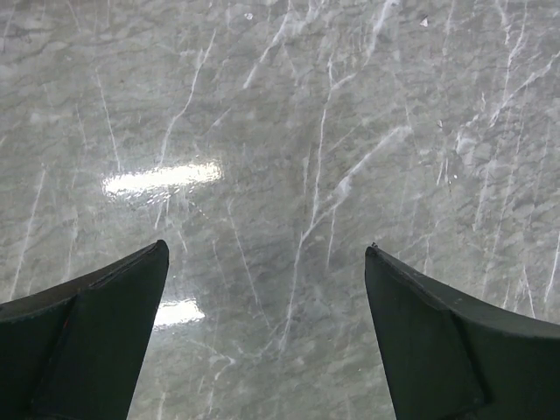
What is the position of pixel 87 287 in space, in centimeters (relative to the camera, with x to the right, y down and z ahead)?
(-5.2, 2.0, 9.2)

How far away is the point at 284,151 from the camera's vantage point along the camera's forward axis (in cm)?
32.0

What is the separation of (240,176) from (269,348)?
6.42 inches

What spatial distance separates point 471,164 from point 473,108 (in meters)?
0.058

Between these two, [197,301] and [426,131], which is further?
[426,131]

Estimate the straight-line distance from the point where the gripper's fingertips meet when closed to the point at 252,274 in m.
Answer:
0.173

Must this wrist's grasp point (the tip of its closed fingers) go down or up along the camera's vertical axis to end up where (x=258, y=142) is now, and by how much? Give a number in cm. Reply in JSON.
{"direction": "up", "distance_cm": 8.2}

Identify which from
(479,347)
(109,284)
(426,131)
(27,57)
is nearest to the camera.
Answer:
(479,347)

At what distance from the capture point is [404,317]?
102mm

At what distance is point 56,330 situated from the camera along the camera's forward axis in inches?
2.99

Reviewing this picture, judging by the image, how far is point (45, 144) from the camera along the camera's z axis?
0.286 meters

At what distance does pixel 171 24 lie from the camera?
0.990ft

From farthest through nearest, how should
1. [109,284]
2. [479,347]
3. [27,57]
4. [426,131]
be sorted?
1. [426,131]
2. [27,57]
3. [109,284]
4. [479,347]

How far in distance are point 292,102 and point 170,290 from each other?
20.5 cm

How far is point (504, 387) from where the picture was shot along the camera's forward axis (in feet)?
0.193

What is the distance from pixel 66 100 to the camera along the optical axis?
11.35 inches

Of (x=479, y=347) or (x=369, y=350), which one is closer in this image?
(x=479, y=347)

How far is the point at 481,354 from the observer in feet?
0.208

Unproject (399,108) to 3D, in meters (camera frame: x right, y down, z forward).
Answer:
(0.120, -0.104, 0.339)

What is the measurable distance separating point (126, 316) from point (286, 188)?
226 millimetres

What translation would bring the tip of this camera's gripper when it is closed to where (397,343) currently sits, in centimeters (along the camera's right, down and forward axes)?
(4.4, 2.4, -4.1)

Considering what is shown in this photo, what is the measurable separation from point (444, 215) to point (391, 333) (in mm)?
272

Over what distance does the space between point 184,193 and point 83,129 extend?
100mm

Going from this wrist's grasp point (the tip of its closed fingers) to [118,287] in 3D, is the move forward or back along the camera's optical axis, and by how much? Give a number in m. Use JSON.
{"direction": "back", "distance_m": 0.045}

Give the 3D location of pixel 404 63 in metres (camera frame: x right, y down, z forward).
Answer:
(0.126, -0.149, 0.340)

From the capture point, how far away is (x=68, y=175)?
29.0 cm

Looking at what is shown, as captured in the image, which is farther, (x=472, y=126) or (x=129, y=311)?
(x=472, y=126)
